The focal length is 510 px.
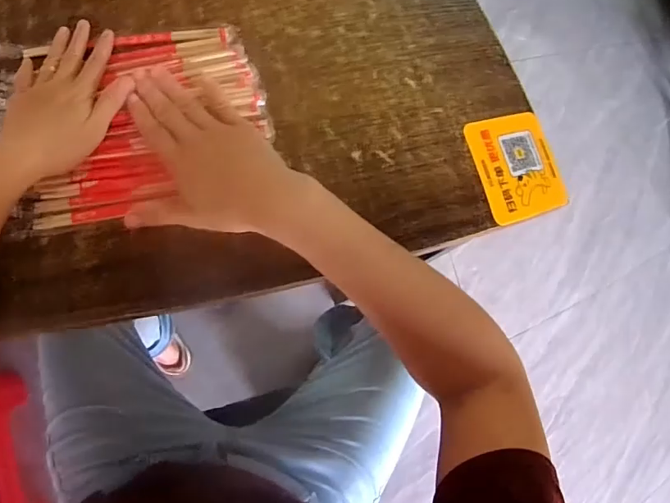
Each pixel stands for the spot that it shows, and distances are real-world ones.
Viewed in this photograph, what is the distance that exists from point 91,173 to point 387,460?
0.51 meters

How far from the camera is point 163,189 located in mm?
368

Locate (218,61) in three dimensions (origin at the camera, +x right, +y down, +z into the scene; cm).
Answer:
(-9.5, -16.1, 39.9)

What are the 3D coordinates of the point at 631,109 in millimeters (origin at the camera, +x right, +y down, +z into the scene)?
(1038, -396, 1448)

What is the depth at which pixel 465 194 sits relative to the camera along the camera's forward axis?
43.6cm

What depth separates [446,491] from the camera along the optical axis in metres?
0.29

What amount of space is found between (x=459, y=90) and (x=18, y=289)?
0.43m

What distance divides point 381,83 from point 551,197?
20.3cm

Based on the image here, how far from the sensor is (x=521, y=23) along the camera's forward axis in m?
1.41

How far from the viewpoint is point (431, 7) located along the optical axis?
49.0cm

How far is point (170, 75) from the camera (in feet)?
1.22

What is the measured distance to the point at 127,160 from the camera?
14.41 inches

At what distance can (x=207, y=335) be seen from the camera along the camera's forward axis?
1085 millimetres

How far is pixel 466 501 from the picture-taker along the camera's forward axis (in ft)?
0.93

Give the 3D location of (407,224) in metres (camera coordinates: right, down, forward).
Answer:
(0.058, -0.020, 0.404)

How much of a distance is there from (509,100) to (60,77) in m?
0.42
